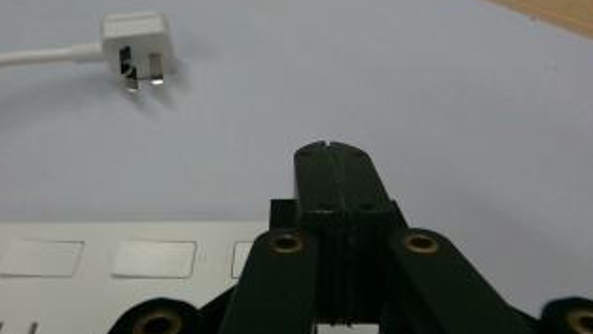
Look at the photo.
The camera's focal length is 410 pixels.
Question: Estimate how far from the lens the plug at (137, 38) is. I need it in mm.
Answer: Approx. 214 millimetres.

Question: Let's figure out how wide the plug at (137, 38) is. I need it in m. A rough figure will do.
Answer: Approx. 0.03 metres.

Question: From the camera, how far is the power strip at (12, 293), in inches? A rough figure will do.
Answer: Approx. 6 inches.

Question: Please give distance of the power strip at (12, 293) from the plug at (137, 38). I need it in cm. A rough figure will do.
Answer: Approx. 13 centimetres.

